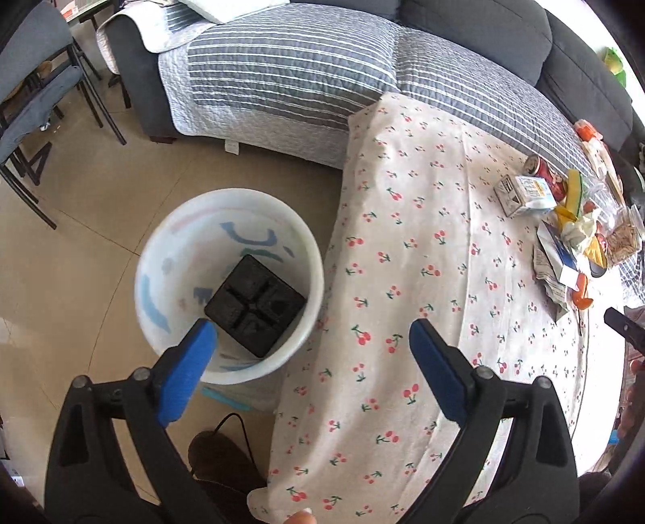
Depth of the black plastic tray near [254, 306] from the viewer? A rough figure will do.
Approximately 306 millimeters

Distance from point [365, 149] to the white trash bin near [161, 266]? A rough figure will do.
Approximately 261 millimeters

What is the depth value of the white trash bin near [161, 266]? A rough figure will do.
Approximately 220 millimeters

Going by depth from the camera, is point [365, 149] the nearer one relative to point [303, 88]? Write 1 for yes and 0 for no.
1

What depth does the camera see point [504, 300] at? A rough figure will do.
Approximately 190 millimeters

What's the depth of point [196, 434] in this frame? A rough figure will do.
Approximately 357 millimeters

closest to cam between point [455, 367] and point [267, 84]?
Point [455, 367]

